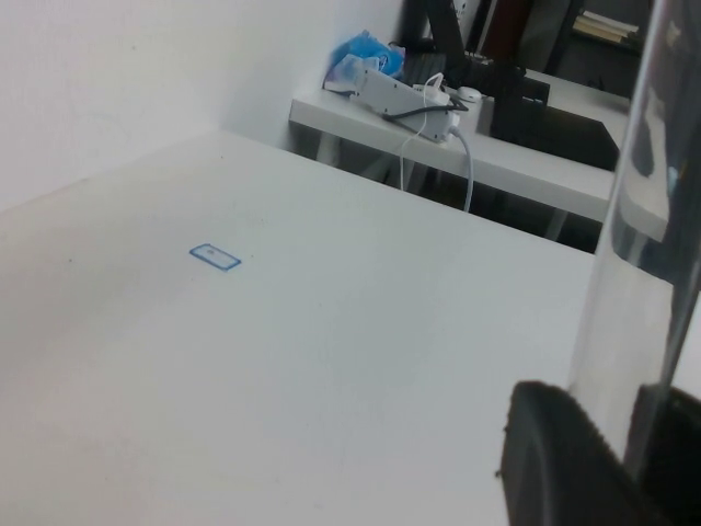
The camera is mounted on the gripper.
Q: What distance separates the point at (651, 469) from the point at (412, 349)?
1. 97 cm
2. 44 cm
3. 20 cm
4. 211 cm
A: 2
Q: Which has more distance from the camera: the point at (336, 122) or the point at (20, 52)?
1. the point at (336, 122)
2. the point at (20, 52)
A: 1
Q: Which of these is closer to the viewer: the point at (27, 116) or the point at (651, 469)?
1. the point at (27, 116)
2. the point at (651, 469)
A: 2
Q: Estimate the real-world distance between the point at (336, 122) and the point at (123, 384).
1. 17 cm
2. 125 cm
3. 32 cm
4. 64 cm
A: 4
Q: Which lies at the greater depth: the point at (123, 384) or the point at (54, 106)?
1. the point at (54, 106)
2. the point at (123, 384)
A: 1
